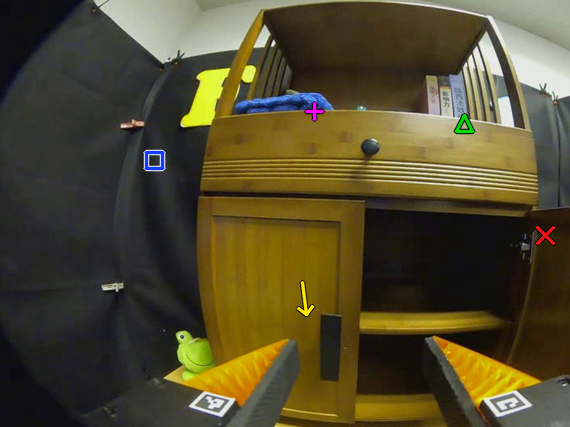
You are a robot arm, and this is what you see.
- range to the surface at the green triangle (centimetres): 30.8
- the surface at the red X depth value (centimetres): 21.7
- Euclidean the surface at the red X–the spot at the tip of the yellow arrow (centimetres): 38.6
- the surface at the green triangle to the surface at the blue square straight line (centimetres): 103.9
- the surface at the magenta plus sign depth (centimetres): 39.2
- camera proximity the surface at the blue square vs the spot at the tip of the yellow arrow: spot at the tip of the yellow arrow
